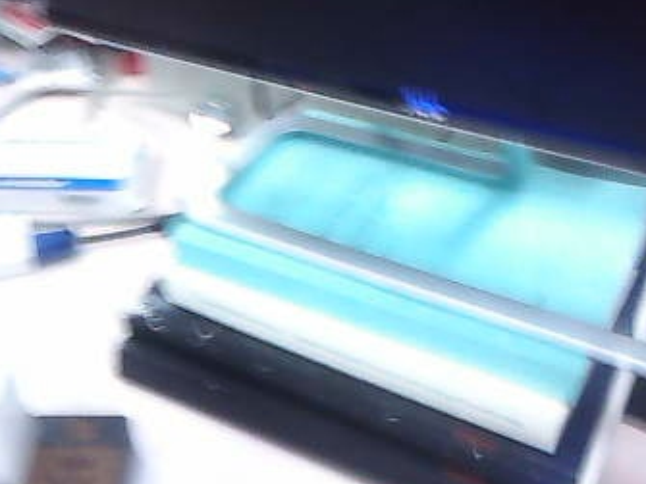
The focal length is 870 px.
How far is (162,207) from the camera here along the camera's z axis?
76.3 cm

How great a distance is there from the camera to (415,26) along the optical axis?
450mm

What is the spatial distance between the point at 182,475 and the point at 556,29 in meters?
0.319

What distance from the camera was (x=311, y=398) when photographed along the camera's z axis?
50.5cm

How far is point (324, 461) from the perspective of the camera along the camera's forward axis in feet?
1.699

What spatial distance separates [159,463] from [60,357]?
5.31 inches

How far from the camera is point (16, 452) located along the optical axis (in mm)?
452

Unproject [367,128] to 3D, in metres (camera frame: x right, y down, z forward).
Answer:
(0.030, -0.078, 0.609)

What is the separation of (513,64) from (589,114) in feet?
0.142

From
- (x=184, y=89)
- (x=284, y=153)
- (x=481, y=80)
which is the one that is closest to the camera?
(x=481, y=80)

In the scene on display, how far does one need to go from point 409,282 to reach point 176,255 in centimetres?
15.3

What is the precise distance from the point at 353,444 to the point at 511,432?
0.291ft

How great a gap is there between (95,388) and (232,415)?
11.1 centimetres

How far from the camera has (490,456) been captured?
460 mm

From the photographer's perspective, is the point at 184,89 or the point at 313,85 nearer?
the point at 313,85

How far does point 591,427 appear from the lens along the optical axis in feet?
1.535

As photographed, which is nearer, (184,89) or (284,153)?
(284,153)

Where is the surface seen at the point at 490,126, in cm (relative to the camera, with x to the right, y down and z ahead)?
(8.6, -5.9, 46.1)

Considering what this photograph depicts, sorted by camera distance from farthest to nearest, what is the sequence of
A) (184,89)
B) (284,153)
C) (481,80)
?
(184,89) > (284,153) > (481,80)

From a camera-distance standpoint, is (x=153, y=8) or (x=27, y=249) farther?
(x=27, y=249)

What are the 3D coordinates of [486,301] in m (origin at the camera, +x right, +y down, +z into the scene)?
(0.086, 0.032, 0.465)

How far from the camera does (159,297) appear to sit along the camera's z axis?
54.9 centimetres

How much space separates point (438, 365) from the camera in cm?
47.8
